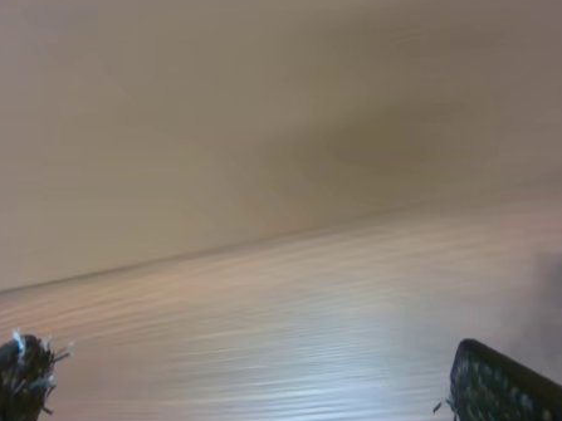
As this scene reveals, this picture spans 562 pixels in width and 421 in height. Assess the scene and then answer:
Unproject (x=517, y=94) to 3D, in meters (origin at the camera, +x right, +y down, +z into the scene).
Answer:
(0.154, -0.076, 0.275)

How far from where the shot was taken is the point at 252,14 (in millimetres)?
198

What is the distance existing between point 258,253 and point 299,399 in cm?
13.2

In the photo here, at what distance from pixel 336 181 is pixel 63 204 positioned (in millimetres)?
216

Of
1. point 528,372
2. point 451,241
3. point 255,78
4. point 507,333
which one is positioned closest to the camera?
point 528,372

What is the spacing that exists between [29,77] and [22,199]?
0.125 meters

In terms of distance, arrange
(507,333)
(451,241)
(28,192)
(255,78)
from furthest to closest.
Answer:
(451,241), (507,333), (28,192), (255,78)

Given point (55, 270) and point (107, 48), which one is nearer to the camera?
point (107, 48)

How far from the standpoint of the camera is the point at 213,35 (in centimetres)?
20.4

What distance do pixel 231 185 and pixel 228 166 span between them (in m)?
0.024

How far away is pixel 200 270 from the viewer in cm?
39.3

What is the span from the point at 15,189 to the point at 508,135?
36.5 cm

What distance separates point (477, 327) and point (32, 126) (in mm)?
342

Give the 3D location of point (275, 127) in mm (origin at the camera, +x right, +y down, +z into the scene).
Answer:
(-4, -55, 270)

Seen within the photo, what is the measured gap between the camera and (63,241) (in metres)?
0.355

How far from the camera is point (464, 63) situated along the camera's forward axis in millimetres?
246

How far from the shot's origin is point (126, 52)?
0.670 ft

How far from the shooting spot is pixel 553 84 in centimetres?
27.3

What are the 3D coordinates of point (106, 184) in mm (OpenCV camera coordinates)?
(-129, -20, 294)

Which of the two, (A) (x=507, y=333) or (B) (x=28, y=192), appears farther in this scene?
(A) (x=507, y=333)

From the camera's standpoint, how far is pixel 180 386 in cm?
34.6

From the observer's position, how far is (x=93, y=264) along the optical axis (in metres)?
0.401

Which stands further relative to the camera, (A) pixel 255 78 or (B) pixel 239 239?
(B) pixel 239 239
